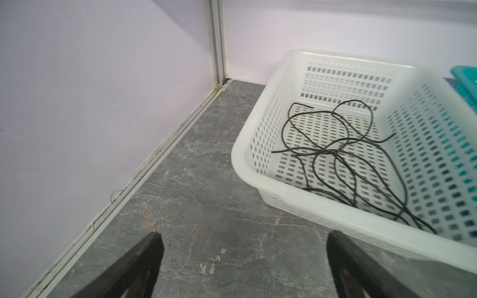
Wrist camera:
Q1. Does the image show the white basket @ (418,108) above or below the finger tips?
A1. above

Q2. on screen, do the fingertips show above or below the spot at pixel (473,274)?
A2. above

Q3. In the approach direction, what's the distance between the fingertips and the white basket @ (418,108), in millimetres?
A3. about 215 mm

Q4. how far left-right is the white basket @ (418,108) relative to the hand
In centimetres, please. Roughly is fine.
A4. right 30 cm

